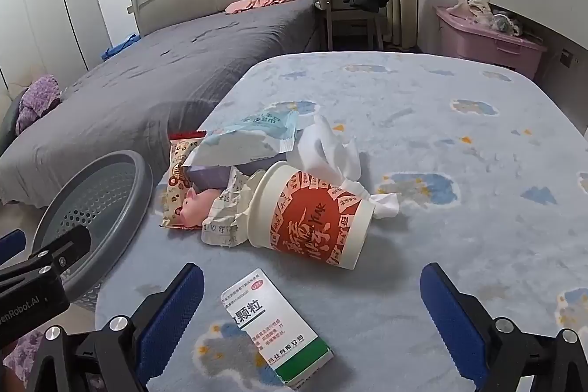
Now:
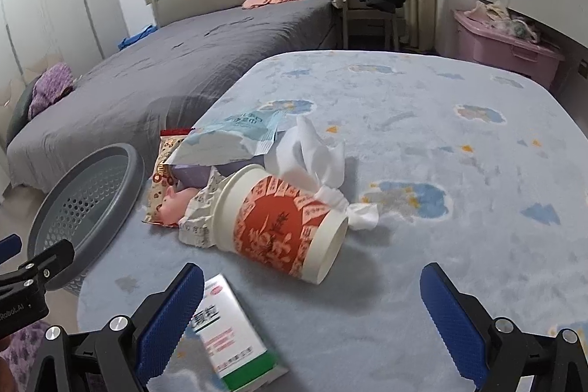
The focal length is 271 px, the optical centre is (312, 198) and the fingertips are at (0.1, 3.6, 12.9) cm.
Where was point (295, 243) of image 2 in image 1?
[334, 232]
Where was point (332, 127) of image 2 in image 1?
[339, 125]
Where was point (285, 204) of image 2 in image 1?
[320, 196]
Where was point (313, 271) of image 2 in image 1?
[351, 257]
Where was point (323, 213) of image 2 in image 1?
[355, 202]
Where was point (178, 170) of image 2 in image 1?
[193, 173]
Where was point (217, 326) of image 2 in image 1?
[264, 319]
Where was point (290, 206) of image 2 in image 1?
[325, 197]
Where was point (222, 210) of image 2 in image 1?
[258, 205]
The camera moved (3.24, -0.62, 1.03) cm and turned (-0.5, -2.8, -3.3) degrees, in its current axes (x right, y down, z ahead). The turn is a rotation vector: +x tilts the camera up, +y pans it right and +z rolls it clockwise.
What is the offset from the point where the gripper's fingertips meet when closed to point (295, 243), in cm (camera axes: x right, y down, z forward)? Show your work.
In image 1: (334, 232)
Lens distortion: small
With the camera's turn undone = (334, 232) rotated by (0.5, 2.8, 3.3) degrees = (345, 231)
Shift in x = 345 - 295 = 50 px
Pixels from centre = 345 - 312 = 33 px
Depth = (focal length * move right - pixels from centre * move ahead) / shift = (271 * 3.24 - 33 * 1.03) / 50 = (878.04 - 33.99) / 50 = 844.05 / 50 = 16.9 cm
Right of the camera = (x - centre x) * depth / focal length = (295 - 312) * 16.9 / 271 = -1.1 cm
Down from the camera = (y - centre y) * depth / focal length = (243 - 198) * 16.9 / 271 = 2.8 cm
From the fingertips = (right, down, depth) - fingertips = (-1.1, 2.8, 16.9) - (0.1, 3.6, 12.9) = (-1.2, -0.8, 4.0) cm
Would closing now pinch that exact spot? no
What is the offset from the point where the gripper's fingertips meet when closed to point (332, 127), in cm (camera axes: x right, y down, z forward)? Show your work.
In image 1: (339, 125)
Lens distortion: small
With the camera's turn undone = (339, 125) rotated by (0.5, 2.8, 3.3) degrees = (357, 124)
Shift in x = 357 - 332 = 25 px
Pixels from centre = 357 - 312 = 45 px
Depth = (focal length * move right - pixels from centre * move ahead) / shift = (271 * 3.24 - 45 * 1.03) / 25 = (878.04 - 46.35) / 25 = 831.69 / 25 = 33.3 cm
Right of the camera: about 2.6 cm
Down from the camera: about -9.0 cm
From the fingertips = (right, down, depth) - fingertips = (2.6, -9.0, 33.3) - (0.1, 3.6, 12.9) = (2.5, -12.6, 20.4) cm
Would closing now pinch that exact spot? no
